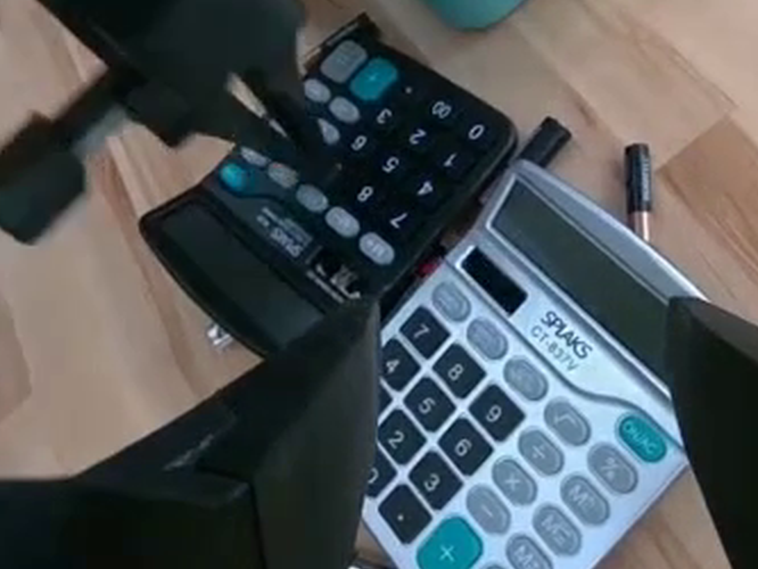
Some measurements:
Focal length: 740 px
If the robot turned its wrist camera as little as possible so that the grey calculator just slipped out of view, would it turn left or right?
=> left
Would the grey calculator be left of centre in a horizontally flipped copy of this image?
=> yes
